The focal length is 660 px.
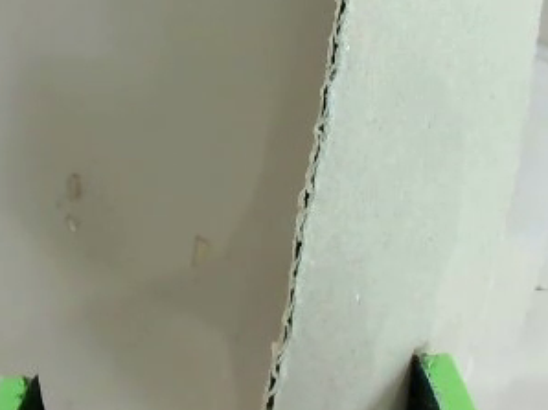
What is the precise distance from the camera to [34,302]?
0.248 m

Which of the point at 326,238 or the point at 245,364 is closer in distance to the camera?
the point at 326,238

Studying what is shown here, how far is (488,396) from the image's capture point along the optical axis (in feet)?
1.116

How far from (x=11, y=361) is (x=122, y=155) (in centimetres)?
9.5

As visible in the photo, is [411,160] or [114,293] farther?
[114,293]

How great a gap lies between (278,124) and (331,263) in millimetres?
169

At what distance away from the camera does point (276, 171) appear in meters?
0.277

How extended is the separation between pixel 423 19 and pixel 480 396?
26.8cm

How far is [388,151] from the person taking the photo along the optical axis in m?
0.119

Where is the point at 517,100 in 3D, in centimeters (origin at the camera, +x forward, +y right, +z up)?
(17.4, 6.8, 2.8)

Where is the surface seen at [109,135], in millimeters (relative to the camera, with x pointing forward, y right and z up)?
(248, -63, 27)

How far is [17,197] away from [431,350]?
0.164 metres

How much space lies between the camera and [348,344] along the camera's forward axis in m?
0.119

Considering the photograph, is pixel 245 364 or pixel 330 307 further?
pixel 245 364

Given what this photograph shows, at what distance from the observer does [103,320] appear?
0.853 ft

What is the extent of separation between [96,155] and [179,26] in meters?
0.060

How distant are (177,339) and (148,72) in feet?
0.364

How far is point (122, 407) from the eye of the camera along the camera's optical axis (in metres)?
0.269

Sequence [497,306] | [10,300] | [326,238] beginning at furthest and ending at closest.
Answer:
[497,306] > [10,300] > [326,238]

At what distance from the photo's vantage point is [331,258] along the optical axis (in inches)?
4.31

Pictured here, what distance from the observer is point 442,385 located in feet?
0.435

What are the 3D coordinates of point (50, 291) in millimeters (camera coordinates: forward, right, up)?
(249, -87, -34)

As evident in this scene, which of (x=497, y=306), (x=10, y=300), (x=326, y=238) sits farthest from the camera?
(x=497, y=306)
